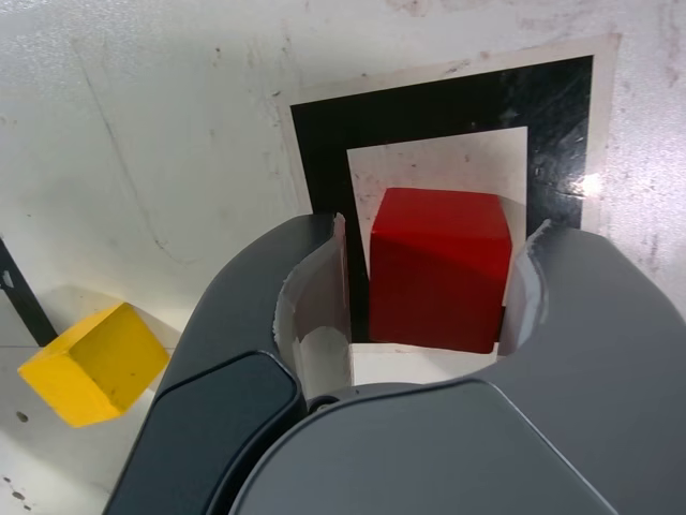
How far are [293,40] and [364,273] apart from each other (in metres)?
0.09

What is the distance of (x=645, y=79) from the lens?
12.4 cm

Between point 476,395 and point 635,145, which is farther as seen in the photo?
point 635,145

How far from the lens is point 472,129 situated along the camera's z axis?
0.14m

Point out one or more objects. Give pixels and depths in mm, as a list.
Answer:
- thin black strip (23, 300): 233 mm
- yellow cube (92, 362): 189 mm
- red cube (440, 268): 118 mm

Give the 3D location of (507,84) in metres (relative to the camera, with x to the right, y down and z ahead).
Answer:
(0.053, -0.056, 0.133)

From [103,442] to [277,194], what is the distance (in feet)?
0.77

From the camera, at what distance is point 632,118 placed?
12.9cm

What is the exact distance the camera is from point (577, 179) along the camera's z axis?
14.1 centimetres

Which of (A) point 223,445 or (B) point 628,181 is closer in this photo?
(A) point 223,445

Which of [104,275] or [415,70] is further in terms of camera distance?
[104,275]

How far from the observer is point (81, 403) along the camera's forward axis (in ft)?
0.64

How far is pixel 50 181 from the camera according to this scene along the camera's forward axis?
0.19 metres

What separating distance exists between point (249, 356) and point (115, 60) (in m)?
0.14

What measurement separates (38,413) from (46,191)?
0.589ft

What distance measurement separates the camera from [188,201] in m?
0.18

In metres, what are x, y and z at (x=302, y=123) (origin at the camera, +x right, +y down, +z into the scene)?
(-0.014, -0.049, 0.153)

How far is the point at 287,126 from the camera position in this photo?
0.15m
